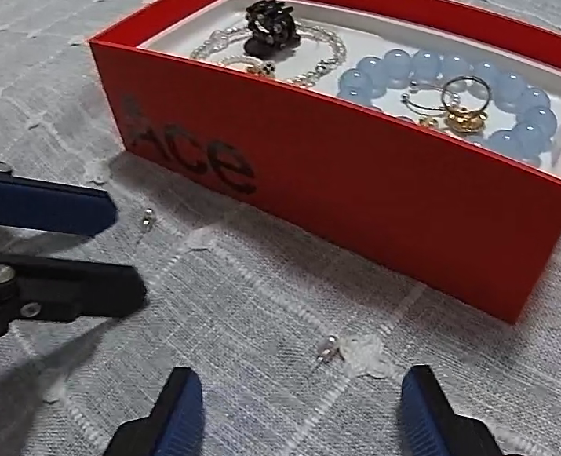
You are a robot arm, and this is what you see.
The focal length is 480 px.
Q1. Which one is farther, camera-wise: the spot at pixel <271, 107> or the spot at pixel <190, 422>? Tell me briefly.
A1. Probably the spot at pixel <271, 107>.

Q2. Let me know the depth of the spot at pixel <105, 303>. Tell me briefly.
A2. Depth: 14.3 centimeters.

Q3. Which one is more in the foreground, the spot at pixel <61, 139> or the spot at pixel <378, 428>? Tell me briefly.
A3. The spot at pixel <378, 428> is closer to the camera.

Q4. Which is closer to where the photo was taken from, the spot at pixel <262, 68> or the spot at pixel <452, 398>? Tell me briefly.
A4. Closer: the spot at pixel <452, 398>

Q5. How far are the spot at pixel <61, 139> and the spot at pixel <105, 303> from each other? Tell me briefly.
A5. It comes to 11.7 centimeters.

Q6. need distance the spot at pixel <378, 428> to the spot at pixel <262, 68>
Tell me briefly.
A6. It's about 13.2 centimeters.

